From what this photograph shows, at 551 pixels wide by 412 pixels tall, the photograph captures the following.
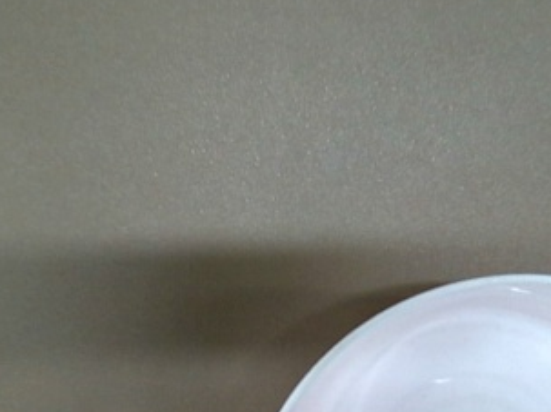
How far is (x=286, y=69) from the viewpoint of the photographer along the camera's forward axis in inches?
7.31

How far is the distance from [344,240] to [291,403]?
0.045m

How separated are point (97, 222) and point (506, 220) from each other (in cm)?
10.8

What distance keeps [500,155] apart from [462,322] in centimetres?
4.5

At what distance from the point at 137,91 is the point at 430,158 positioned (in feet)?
0.254

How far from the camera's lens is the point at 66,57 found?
18.8cm

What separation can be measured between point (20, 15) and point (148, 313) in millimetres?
82

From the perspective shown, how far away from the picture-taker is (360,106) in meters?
0.185

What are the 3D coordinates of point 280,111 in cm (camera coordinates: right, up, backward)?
(0.2, 2.4, -18.6)

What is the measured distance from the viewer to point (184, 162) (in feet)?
0.615

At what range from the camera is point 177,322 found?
7.42 inches

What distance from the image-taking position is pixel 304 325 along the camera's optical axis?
0.188 meters

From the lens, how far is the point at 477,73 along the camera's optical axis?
0.184 metres

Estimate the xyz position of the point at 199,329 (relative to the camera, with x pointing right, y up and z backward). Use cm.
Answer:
(-2.0, -3.3, -18.8)

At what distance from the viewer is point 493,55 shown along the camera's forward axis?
0.183 meters

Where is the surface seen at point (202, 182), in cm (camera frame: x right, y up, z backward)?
(-1.9, 0.6, -18.7)

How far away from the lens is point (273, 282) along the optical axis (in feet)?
0.615

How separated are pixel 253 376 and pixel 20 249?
2.77 inches
